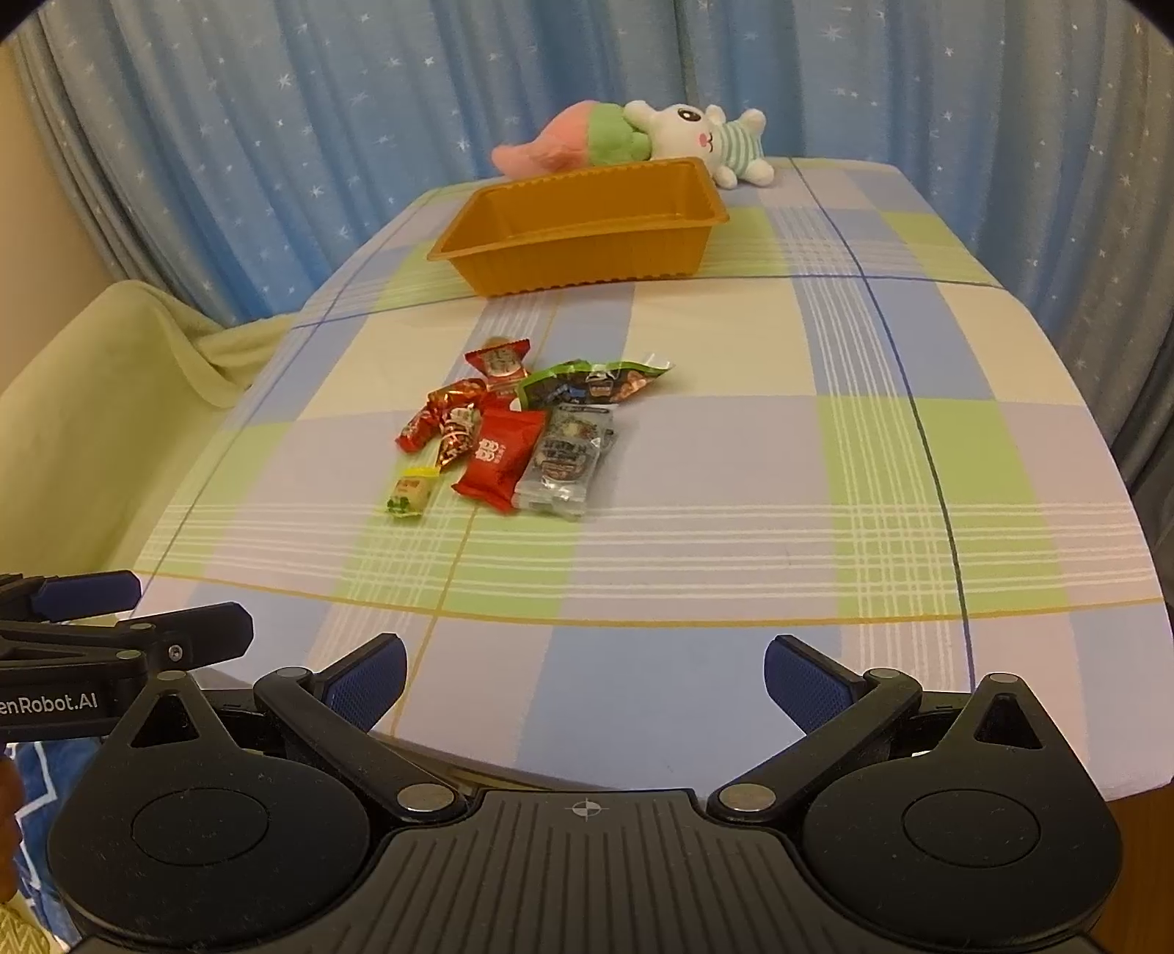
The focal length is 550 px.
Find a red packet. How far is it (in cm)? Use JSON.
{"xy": [507, 435], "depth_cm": 34.4}
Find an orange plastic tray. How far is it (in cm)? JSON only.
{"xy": [507, 249], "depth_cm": 45.1}
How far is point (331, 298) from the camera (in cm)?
61.5
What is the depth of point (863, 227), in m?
0.502
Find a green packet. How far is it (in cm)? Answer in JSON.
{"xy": [577, 382], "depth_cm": 36.5}
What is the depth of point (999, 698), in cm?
6.8
